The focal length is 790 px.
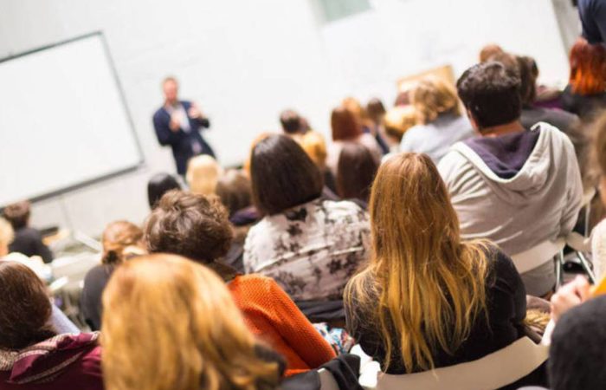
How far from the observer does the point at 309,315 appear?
9.82 ft

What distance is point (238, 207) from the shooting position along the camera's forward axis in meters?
4.00

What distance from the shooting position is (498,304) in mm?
2100

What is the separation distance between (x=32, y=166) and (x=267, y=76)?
8.79ft

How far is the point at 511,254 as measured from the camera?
10.1ft

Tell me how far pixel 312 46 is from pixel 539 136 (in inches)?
231

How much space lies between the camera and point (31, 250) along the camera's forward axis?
5707mm

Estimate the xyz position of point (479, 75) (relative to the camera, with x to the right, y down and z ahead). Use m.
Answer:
(0.71, -0.48, 3.19)

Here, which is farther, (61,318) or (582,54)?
(582,54)

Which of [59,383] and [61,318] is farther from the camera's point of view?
[61,318]

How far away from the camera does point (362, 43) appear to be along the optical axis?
26.5 feet

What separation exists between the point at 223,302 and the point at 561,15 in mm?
6444

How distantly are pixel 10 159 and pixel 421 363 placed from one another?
7.07m

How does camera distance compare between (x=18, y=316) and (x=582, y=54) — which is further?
(x=582, y=54)

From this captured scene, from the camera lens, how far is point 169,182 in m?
4.19

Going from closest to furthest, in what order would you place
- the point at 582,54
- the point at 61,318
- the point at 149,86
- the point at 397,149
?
the point at 61,318 < the point at 582,54 < the point at 397,149 < the point at 149,86

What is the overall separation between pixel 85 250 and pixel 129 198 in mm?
1556

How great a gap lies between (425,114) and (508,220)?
1.38 metres

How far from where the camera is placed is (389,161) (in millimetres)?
2188

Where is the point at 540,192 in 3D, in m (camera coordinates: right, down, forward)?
(0.92, -0.01, 3.05)

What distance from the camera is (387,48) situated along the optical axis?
7.91 metres

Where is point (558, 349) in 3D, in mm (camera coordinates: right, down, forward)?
(465, 281, 1438)

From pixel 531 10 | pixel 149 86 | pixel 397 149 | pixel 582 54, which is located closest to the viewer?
pixel 582 54
